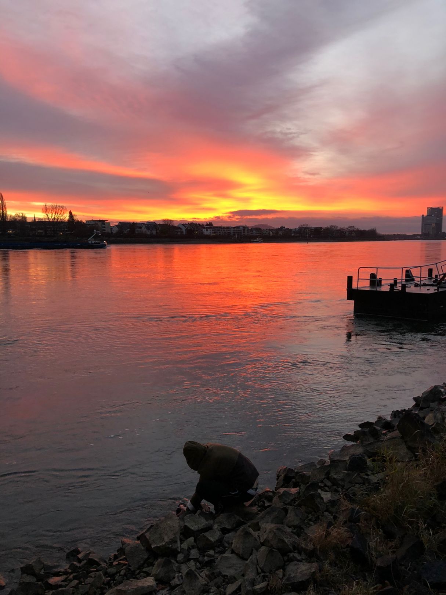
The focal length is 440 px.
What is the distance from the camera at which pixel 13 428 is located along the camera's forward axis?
31.4ft

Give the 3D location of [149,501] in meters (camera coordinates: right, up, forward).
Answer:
(-1.15, -3.18, 6.82)

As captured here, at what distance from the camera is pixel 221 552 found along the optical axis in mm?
5145

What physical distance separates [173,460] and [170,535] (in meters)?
2.88

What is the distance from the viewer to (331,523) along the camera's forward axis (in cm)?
524

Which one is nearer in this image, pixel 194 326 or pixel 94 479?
pixel 94 479

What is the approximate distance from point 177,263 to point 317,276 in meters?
29.6

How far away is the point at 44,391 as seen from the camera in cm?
1193

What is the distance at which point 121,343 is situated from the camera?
17.3 metres

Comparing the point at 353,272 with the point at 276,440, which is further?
the point at 353,272

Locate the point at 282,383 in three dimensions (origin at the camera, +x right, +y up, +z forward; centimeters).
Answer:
(169, -246, 1245)

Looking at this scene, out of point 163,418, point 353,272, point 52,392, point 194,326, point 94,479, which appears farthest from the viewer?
point 353,272

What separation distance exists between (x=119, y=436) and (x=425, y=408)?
6712 millimetres

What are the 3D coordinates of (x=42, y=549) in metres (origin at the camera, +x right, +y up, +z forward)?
(-2.39, -3.35, 5.81)

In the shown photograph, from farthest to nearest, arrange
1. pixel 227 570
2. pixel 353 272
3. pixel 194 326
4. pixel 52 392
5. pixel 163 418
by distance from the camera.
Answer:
pixel 353 272, pixel 194 326, pixel 52 392, pixel 163 418, pixel 227 570

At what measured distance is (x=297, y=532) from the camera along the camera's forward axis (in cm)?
523

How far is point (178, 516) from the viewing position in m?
5.91

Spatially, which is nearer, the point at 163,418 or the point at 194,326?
the point at 163,418

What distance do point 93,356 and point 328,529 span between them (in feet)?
39.1

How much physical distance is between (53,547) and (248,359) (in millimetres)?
9928

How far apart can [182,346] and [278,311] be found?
31.7 ft

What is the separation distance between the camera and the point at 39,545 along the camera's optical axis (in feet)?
19.4

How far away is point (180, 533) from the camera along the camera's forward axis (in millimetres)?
5434
